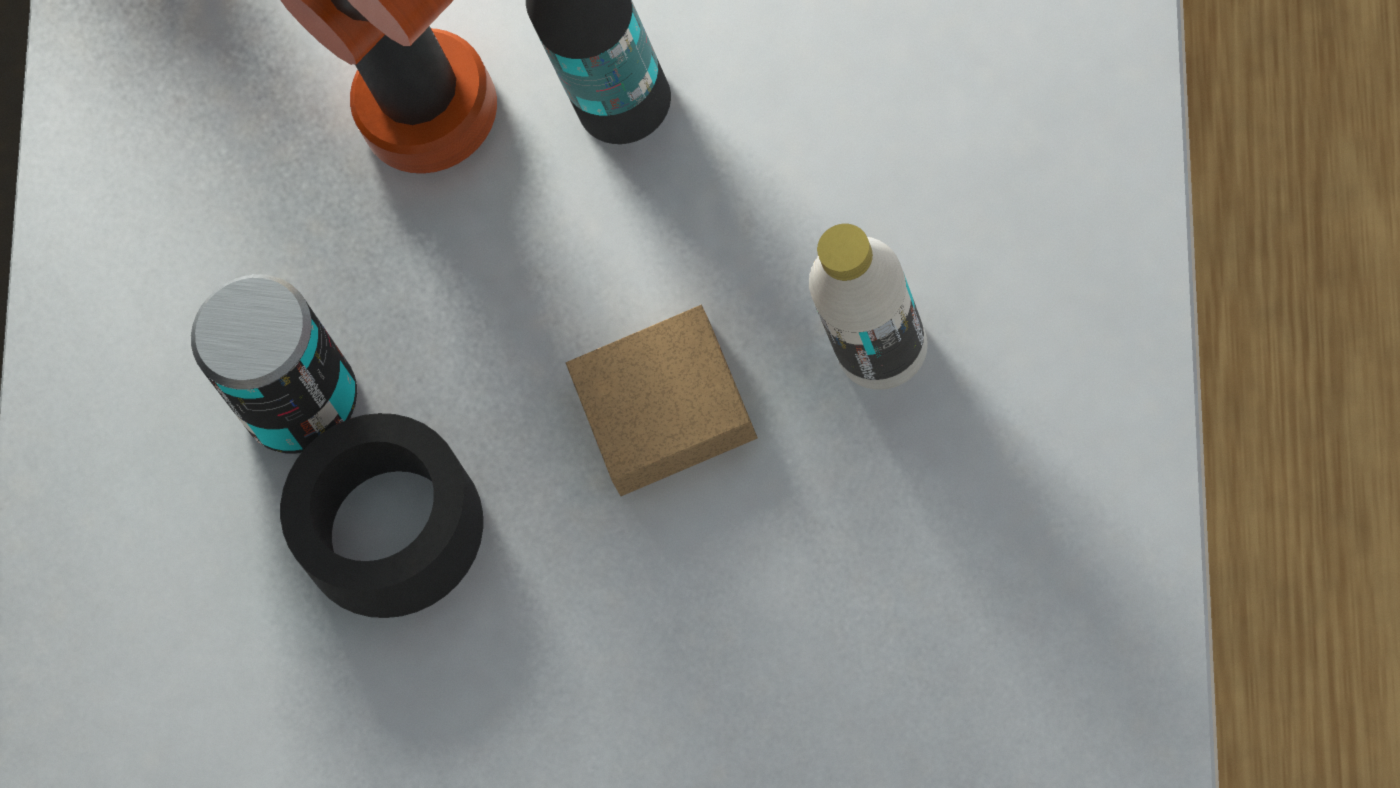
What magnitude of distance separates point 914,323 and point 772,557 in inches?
6.35

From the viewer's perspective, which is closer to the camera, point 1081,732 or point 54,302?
point 1081,732

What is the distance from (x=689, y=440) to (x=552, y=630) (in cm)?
13.9

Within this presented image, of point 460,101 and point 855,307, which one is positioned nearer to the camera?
point 855,307

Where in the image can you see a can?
(273,362)

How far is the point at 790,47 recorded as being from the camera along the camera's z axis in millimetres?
2606

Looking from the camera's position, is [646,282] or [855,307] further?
[646,282]

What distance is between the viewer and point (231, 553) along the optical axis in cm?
254.5

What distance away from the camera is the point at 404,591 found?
2.476m

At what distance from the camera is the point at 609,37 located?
248.8 cm

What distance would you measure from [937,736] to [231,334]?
47.8cm

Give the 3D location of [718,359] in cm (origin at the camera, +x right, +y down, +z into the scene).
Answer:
(1.1, -2.1, 250.4)

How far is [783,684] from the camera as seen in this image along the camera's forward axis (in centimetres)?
244.3

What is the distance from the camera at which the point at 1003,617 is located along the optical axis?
2.432 m

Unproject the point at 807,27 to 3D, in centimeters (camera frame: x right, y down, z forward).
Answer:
(6.7, -22.8, 260.9)

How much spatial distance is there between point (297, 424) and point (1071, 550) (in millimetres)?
470

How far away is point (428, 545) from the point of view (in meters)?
2.469

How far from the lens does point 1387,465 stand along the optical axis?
333.9 cm
